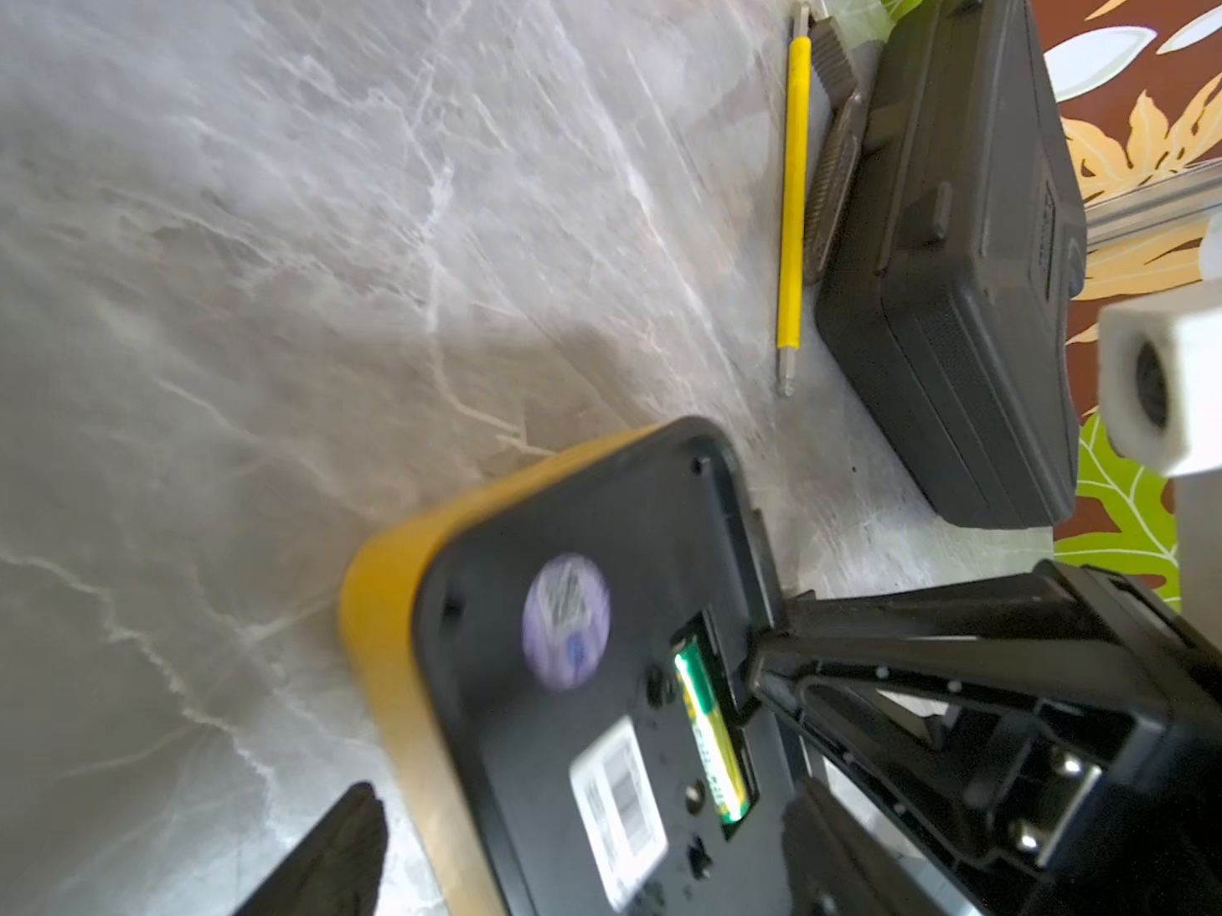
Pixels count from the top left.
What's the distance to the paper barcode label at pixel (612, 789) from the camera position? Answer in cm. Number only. 12.2
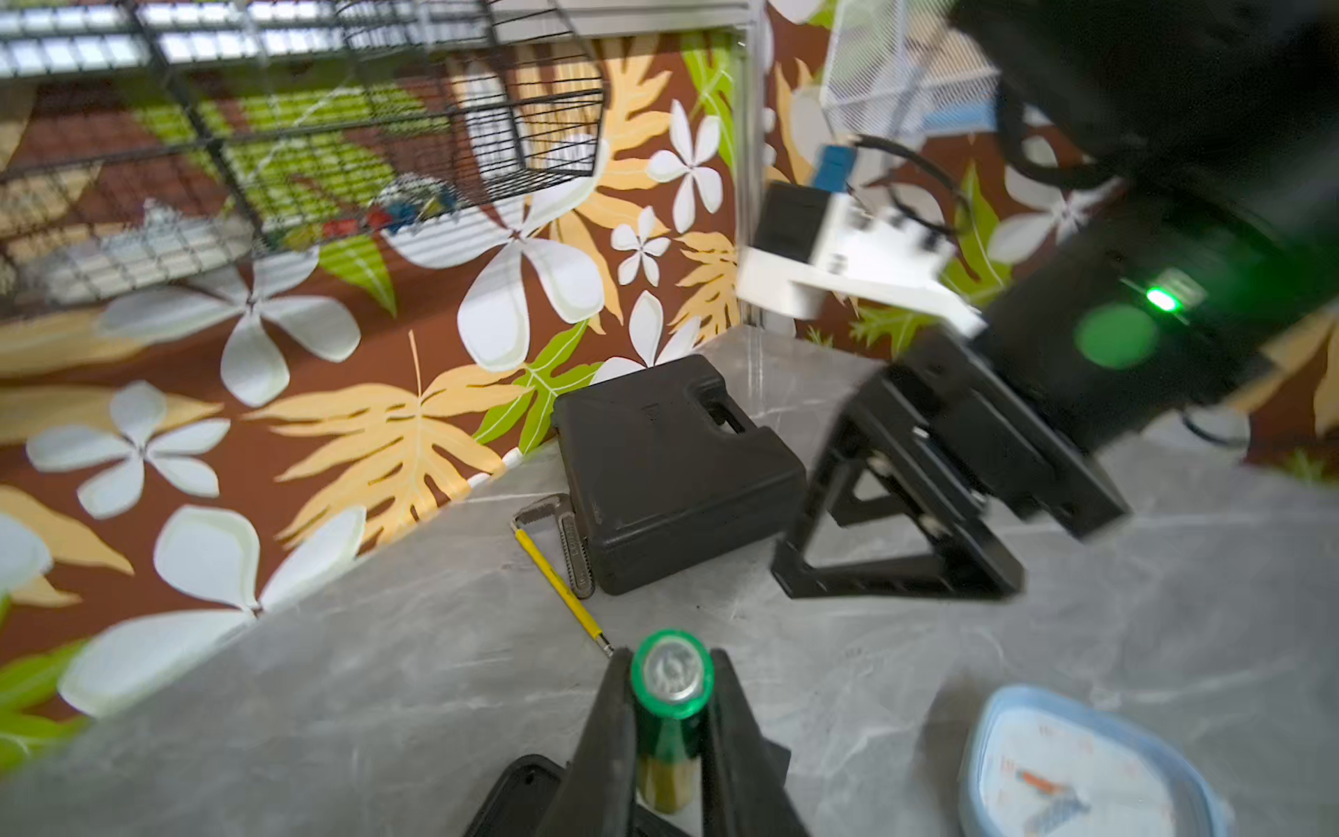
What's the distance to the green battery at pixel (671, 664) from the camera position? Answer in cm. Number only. 7.8
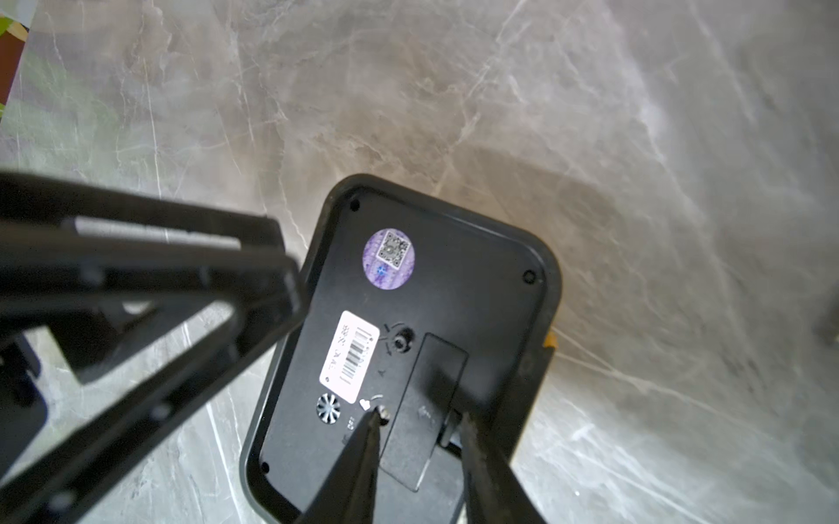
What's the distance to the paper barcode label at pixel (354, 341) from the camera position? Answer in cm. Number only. 12.4
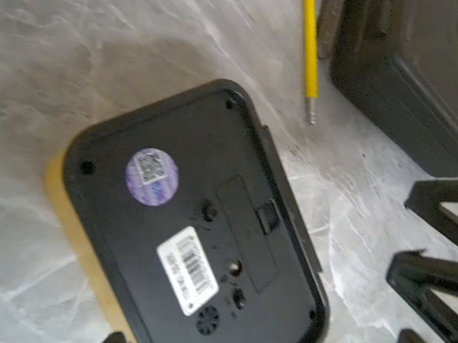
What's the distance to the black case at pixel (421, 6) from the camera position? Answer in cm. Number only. 28.9
